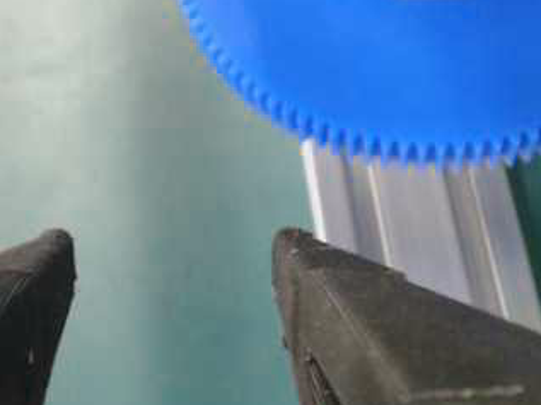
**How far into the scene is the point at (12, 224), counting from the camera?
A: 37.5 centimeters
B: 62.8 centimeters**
A

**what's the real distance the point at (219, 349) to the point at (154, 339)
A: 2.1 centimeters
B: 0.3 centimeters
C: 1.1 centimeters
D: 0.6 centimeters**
A

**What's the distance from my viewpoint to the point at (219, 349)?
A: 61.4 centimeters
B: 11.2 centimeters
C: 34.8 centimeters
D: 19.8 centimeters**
C

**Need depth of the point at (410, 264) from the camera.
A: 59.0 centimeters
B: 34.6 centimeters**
B

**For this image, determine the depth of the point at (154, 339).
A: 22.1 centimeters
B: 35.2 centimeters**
B

